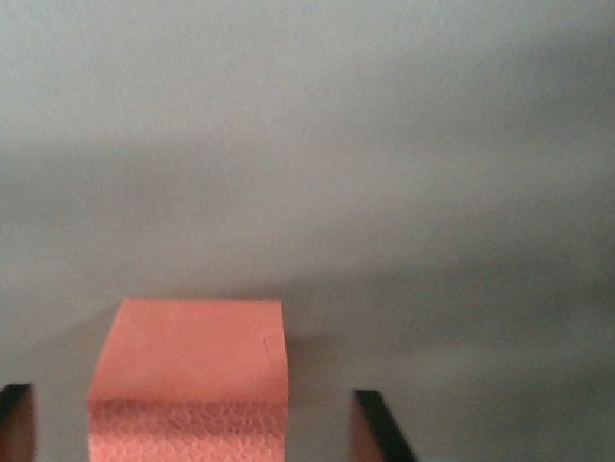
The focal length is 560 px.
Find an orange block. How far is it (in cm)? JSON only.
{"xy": [190, 383], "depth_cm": 15.6}
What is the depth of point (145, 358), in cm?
16.8
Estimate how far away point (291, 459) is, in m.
0.227
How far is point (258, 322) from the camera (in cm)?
19.0
